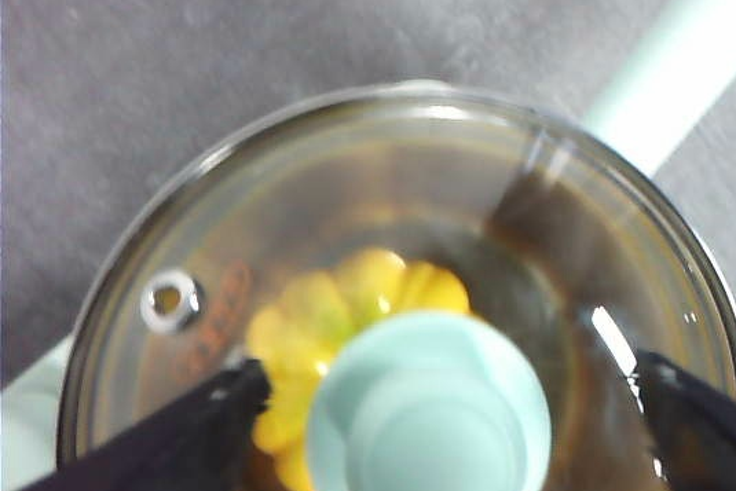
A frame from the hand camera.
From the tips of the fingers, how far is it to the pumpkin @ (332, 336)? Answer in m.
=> approx. 0.040 m
